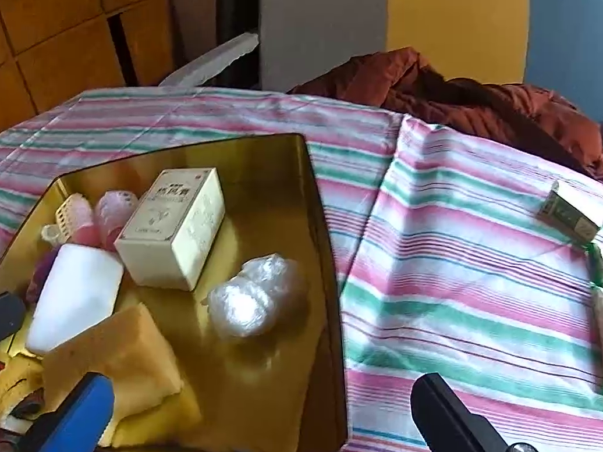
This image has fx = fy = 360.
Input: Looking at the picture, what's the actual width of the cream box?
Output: Roughly 2.7 inches.
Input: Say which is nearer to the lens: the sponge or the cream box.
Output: The sponge.
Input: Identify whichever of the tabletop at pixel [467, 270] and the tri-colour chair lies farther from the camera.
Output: The tri-colour chair.
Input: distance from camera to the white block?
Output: Roughly 9.6 inches.
